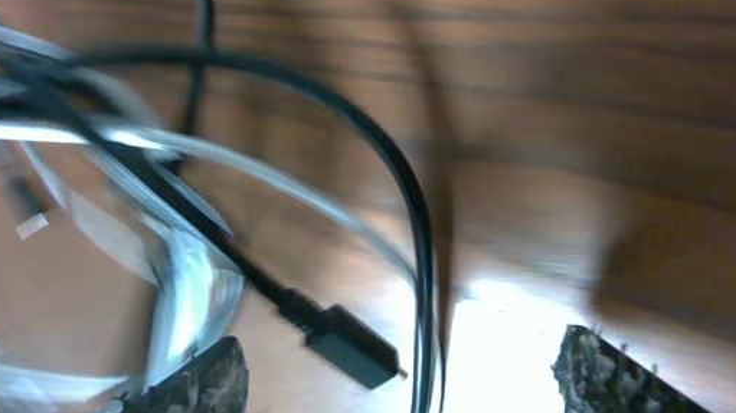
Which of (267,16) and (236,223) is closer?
(267,16)

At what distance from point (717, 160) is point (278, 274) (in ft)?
0.399

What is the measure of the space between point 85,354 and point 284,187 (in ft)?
0.502

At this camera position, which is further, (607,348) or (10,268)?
(10,268)

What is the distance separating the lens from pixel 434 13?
0.366 feet

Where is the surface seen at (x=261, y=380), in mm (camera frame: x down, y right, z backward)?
(62, -38, -168)

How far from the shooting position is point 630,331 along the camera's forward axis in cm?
10.0

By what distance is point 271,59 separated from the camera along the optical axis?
14.0cm

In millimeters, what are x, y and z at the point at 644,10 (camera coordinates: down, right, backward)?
(-38, 54, -89)

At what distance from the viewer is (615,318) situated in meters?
0.101

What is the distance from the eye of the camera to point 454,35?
11.0 cm

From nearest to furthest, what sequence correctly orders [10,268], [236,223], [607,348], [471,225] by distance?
[607,348] → [471,225] → [236,223] → [10,268]

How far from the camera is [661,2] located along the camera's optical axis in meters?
0.087

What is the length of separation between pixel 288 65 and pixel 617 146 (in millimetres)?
90

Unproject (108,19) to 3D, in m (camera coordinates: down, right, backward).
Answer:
(-0.069, -0.096, -0.178)

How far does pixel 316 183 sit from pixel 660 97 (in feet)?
0.294

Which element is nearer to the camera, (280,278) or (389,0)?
(389,0)

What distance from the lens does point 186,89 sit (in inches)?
6.37

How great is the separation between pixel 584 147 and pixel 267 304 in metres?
0.110

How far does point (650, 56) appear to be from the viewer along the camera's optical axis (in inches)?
3.53

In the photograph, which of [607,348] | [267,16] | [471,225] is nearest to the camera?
[607,348]

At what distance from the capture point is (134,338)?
0.648ft

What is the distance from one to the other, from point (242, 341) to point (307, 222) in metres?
0.057
